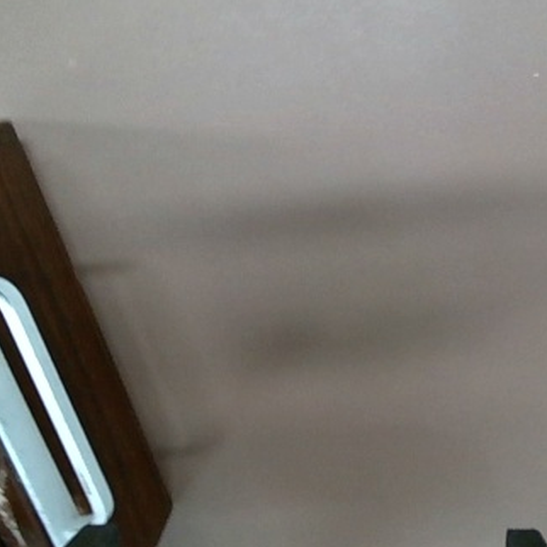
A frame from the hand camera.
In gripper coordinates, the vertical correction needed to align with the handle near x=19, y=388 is 4.3cm down.
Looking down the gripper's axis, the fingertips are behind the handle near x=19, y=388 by 23.2cm.
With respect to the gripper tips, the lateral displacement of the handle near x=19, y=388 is 19.0cm to the left.
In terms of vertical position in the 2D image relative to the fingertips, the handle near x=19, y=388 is further up.
